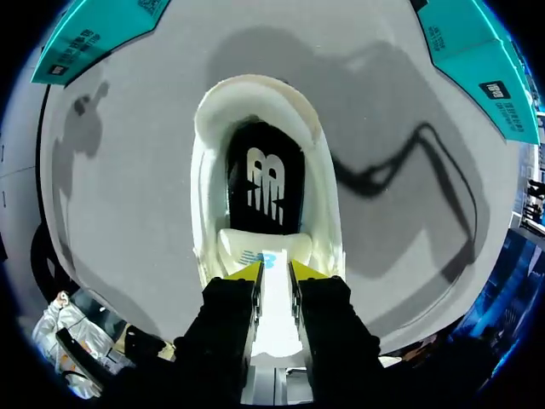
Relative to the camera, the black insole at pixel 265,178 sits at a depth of 5 inches.
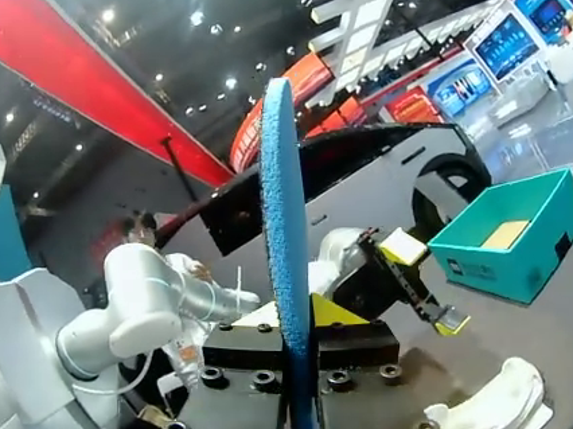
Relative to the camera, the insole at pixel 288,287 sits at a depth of 3 inches.
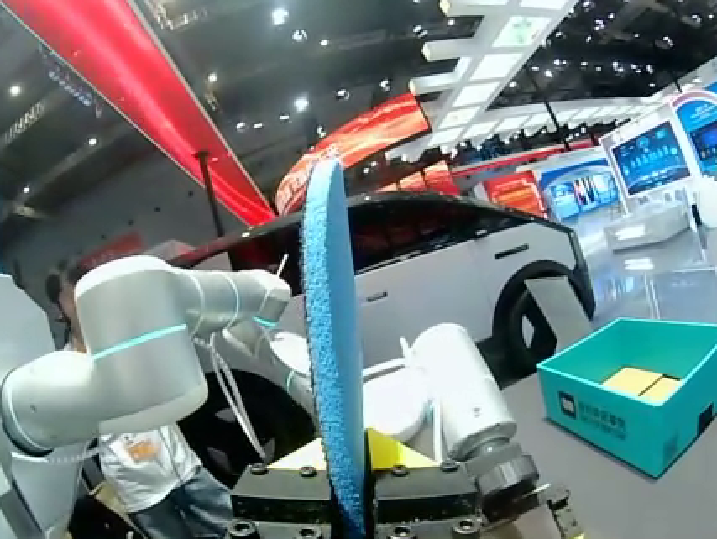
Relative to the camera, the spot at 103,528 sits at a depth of 44 inches.
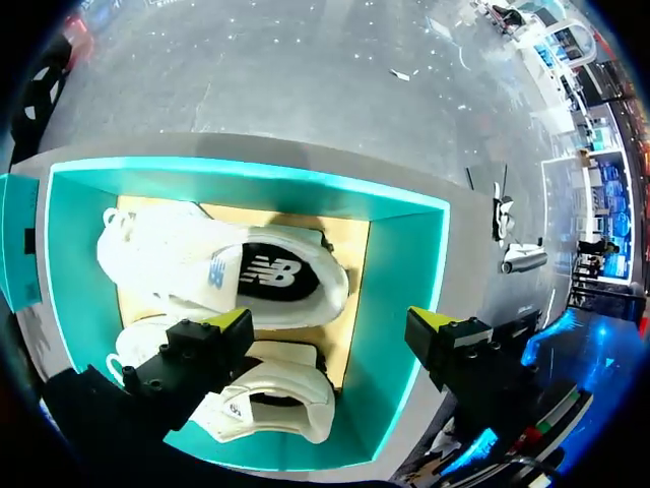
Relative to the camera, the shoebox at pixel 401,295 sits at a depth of 7 inches.
